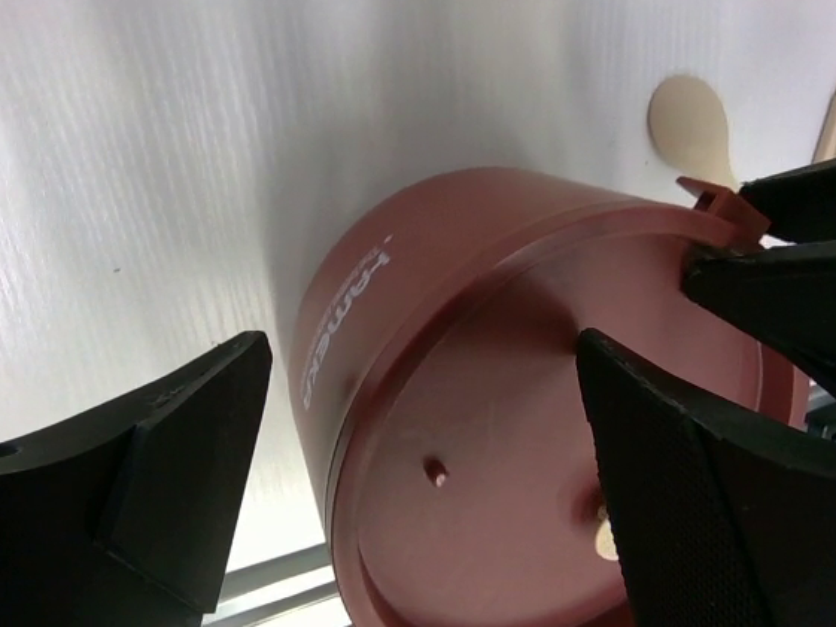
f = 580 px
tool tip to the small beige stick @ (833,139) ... 252 mm
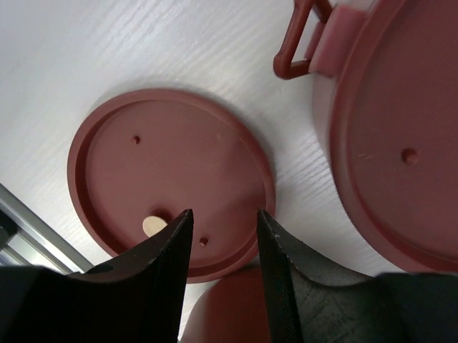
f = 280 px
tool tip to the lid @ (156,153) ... 71 mm
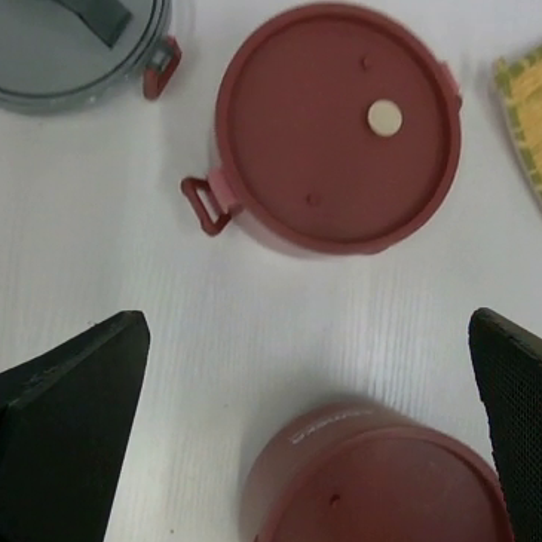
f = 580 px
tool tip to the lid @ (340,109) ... 216 mm
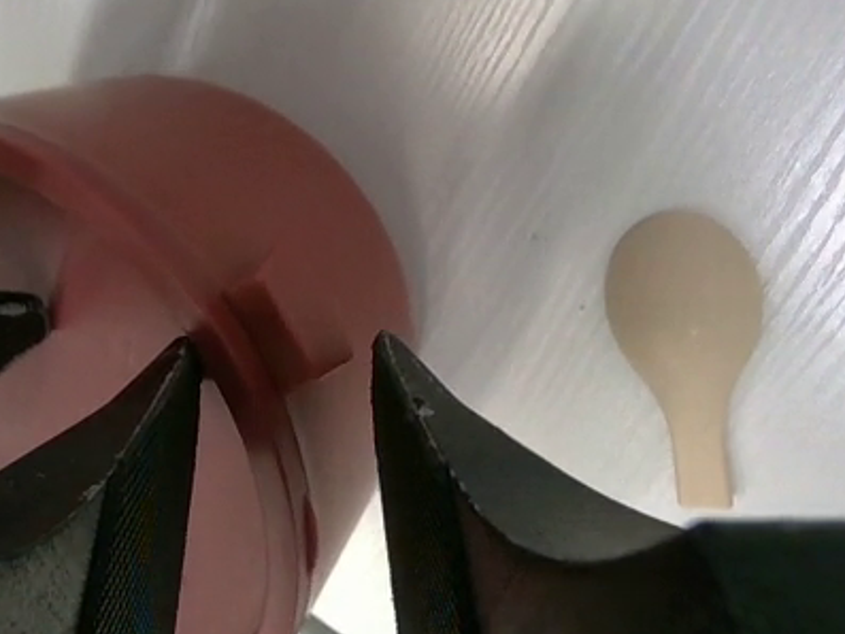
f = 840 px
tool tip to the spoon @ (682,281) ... 104 mm
